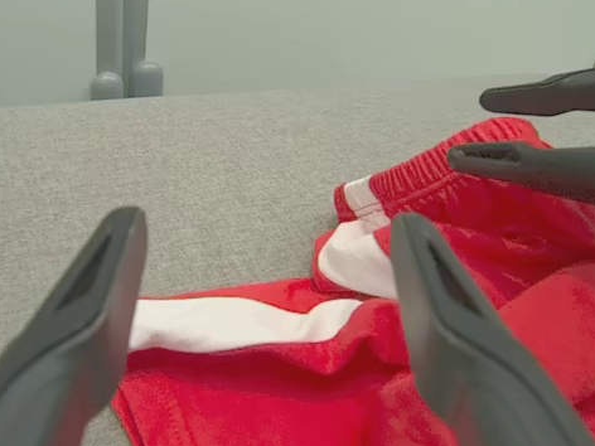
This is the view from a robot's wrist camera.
Distance from camera to the spot at pixel 25,234: does it exceed 35 cm? (Y/N)
N
Guess how far the spot at pixel 235,32 is from the lens. (in cm)
75.0 cm
From the camera's point of view, which is nearer: the spot at pixel 300,164 or the spot at pixel 333,378?
the spot at pixel 333,378
Is the spot at pixel 310,421 or the spot at pixel 223,252 the nearer one?
the spot at pixel 310,421
